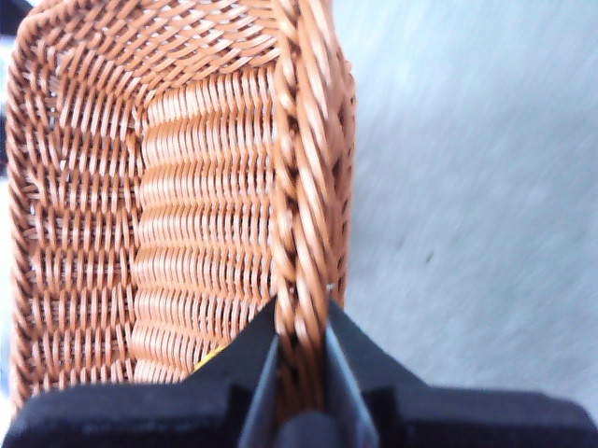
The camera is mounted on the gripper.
**Along the viewing direction, how far away is the spot at <526, 60>?**
33.2 cm.

**Using depth, how far is the spot at <544, 153> from the spot at <533, 359>?**
14.3 cm.

**What distance is the spot at <544, 153> from the camera at?**
30.1 cm.

**Roughly how far is the spot at <158, 278> from the spot at <566, 396> in the actual scene?**
24.7 cm.

**From the camera, how far is the spot at <566, 396>?**
24.5 cm.

**The spot at <363, 137>: more than 80 cm from the lens or not? Yes or no?**
No.

**What depth would a depth sensor at the camera report for the spot at <533, 359>?**
25.8 cm.

**Find the depth of the spot at <158, 278>.**
24.5 cm.

